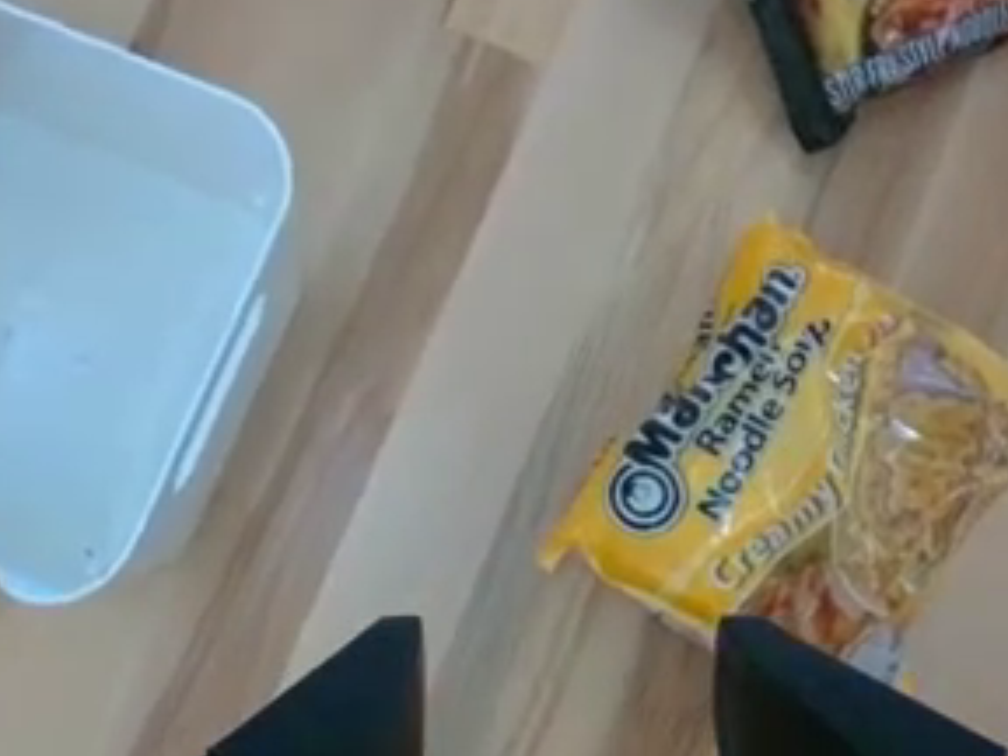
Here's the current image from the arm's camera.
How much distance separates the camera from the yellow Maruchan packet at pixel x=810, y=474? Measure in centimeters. 32.5 centimeters
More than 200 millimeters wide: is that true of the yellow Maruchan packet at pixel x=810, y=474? No
